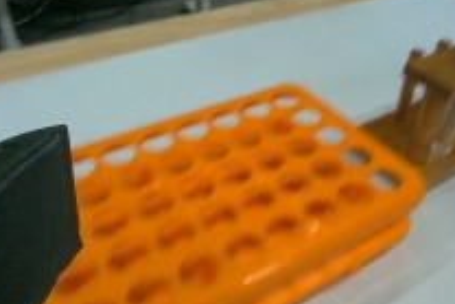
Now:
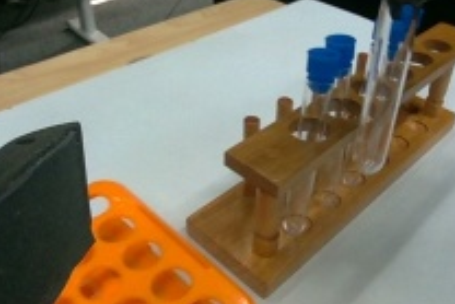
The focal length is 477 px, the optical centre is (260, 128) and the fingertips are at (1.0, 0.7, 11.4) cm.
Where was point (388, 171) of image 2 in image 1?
out of view
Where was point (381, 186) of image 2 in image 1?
out of view
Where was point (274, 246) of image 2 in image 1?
[427, 156]
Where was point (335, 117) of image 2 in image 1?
out of view
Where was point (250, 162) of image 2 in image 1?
[429, 70]
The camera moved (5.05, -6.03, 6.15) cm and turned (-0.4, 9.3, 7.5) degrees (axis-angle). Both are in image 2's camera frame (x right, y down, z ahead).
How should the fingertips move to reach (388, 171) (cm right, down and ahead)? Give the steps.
In image 1: out of view, so can't triangulate
Depth by eye ~ 33.5 cm
Right of the camera = (x - centre x) * depth / focal length = (388 - 260) * 33.5 / 477 = 9.0 cm
Down from the camera = (y - centre y) * depth / focal length = (171 - 128) * 33.5 / 477 = 3.0 cm
From the fingertips = (right, down, depth) - fingertips = (9.0, 3.0, 33.5) - (1.0, 0.7, 11.4) = (8.0, 2.3, 22.1) cm
Between the fingers? no
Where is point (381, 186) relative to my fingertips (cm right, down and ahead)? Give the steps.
In image 1: out of view, so can't triangulate
Depth by eye ~ 33.1 cm
Right of the camera = (x - centre x) * depth / focal length = (381 - 260) * 33.1 / 477 = 8.4 cm
Down from the camera = (y - centre y) * depth / focal length = (186 - 128) * 33.1 / 477 = 4.0 cm
From the fingertips = (right, down, depth) - fingertips = (8.4, 4.0, 33.1) - (1.0, 0.7, 11.4) = (7.4, 3.3, 21.7) cm
Between the fingers? no
